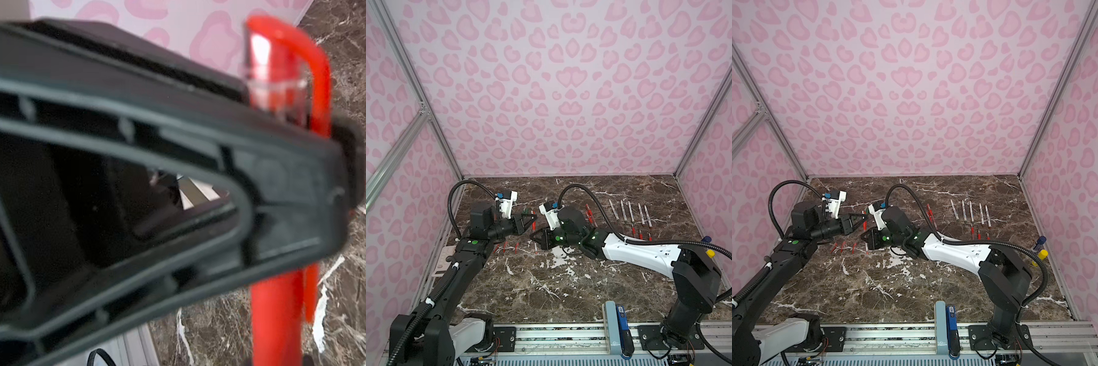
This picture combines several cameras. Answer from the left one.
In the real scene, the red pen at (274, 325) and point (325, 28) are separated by 44 centimeters, point to point.
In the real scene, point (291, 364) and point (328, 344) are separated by 24 centimeters, point to point.
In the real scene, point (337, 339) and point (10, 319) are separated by 27 centimeters, point to point.
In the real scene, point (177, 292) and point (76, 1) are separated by 49 centimeters, point to point.
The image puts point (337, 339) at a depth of 27 centimeters.
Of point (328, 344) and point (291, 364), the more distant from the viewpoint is point (328, 344).
